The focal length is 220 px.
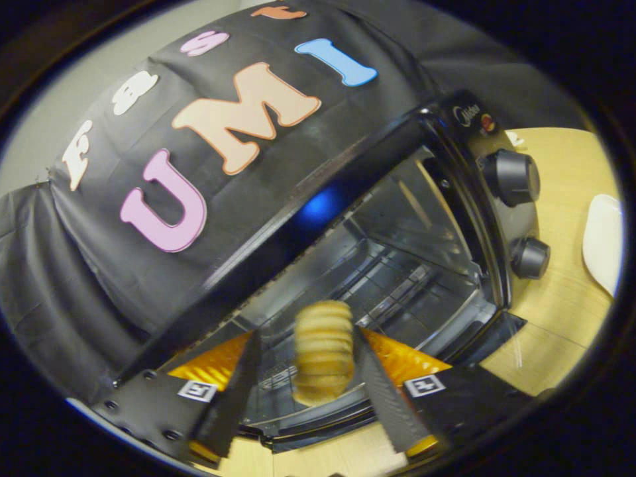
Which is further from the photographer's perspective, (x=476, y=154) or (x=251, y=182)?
(x=251, y=182)

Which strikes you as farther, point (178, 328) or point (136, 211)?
point (136, 211)

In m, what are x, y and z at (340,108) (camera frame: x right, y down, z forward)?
(0.068, -0.433, 0.523)

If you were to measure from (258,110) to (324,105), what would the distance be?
0.192 meters

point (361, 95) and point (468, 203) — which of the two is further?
point (361, 95)

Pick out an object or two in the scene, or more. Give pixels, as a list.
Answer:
- wire rack [391,291]
- pale wooden tabletop [570,165]
- white rounded dish [603,242]
- food [323,351]

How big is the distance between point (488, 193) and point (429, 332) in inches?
5.87

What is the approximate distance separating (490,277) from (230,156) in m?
0.618

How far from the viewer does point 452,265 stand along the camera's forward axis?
152mm

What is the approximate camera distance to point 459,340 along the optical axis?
0.442 ft

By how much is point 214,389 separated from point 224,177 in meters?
0.590

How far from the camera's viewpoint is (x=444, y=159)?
8.2 cm

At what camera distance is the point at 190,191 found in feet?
1.755

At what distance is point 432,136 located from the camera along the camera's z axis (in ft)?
0.251

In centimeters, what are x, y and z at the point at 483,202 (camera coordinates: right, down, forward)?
(8.3, -2.2, 8.4)

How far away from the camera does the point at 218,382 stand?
0.218 feet

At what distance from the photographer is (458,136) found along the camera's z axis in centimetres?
7.2

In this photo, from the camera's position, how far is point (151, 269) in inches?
22.32
